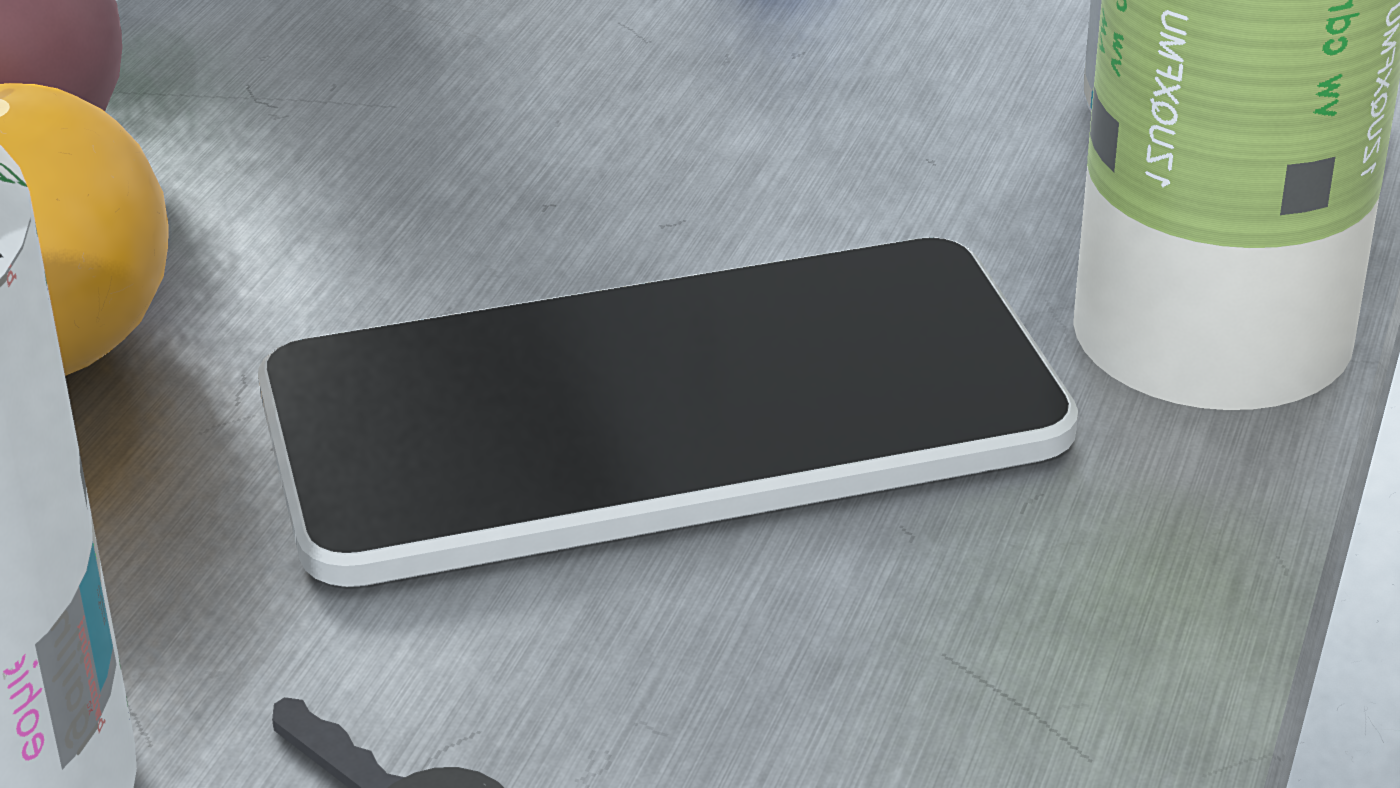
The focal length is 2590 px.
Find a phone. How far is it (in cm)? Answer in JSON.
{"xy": [652, 408], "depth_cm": 52.6}
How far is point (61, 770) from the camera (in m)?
0.41
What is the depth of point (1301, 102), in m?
0.49
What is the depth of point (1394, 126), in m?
0.63
